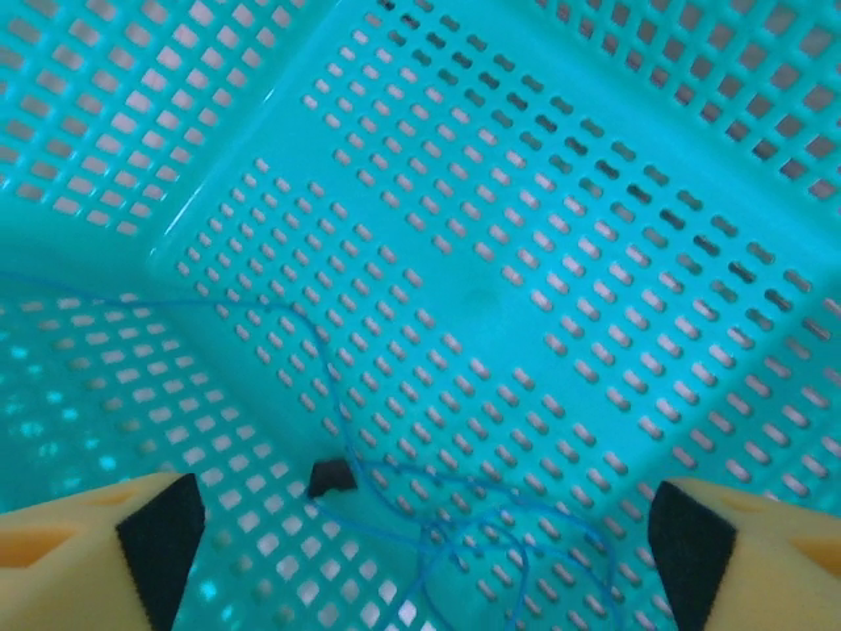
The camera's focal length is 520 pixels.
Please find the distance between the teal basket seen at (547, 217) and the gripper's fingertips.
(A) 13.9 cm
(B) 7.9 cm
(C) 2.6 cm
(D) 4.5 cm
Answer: A
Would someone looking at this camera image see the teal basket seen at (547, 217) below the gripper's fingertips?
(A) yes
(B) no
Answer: B
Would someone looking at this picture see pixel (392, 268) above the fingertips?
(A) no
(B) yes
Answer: B
